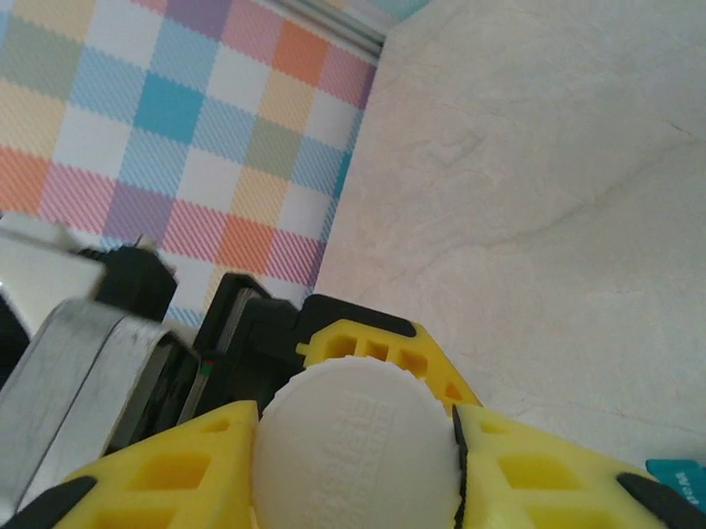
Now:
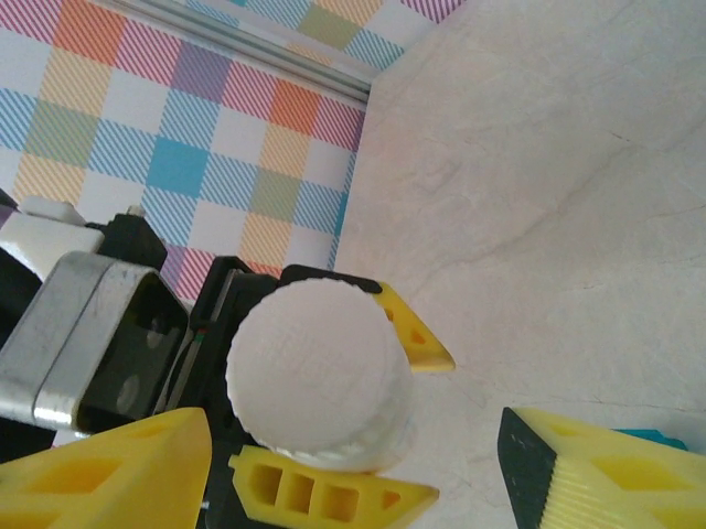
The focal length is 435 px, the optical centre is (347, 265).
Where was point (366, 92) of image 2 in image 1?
[380, 44]
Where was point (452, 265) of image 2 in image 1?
[465, 246]
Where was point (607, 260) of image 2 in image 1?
[647, 265]
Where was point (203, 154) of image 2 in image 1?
[198, 97]
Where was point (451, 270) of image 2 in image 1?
[464, 252]
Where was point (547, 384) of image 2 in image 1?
[563, 387]
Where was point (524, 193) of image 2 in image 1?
[556, 179]
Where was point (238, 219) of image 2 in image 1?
[233, 172]
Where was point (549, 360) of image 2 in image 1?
[568, 363]
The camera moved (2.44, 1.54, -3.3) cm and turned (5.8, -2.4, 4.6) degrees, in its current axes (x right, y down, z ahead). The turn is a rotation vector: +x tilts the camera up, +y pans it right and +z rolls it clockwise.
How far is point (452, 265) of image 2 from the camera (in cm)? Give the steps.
Same point in image 1: (465, 246)
Lens distortion: small
Without the rotation = (465, 246) rotated by (-5.8, 2.4, -4.6) degrees = (485, 280)
Shift in x = 485 - 452 = 33 px
Pixels from centre = 485 - 347 = 138 px
Depth = (focal length × move right - pixels from centre × move ahead) / shift = (435 × 2.44 - 138 × (-3.3)) / 33 = (1061.4 - (-455.4)) / 33 = 1516.8 / 33 = 46.0 cm
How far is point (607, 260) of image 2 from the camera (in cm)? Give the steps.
Same point in image 1: (647, 265)
Lens distortion: small
Without the rotation = (647, 265) rotated by (-5.8, 2.4, -4.6) degrees = (676, 284)
Shift in x = 676 - 607 = 69 px
Pixels from centre = 676 - 347 = 329 px
Depth = (focal length × move right - pixels from centre × move ahead) / shift = (435 × 2.44 - 329 × (-3.3)) / 69 = (1061.4 - (-1085.7)) / 69 = 2147.1 / 69 = 31.1 cm
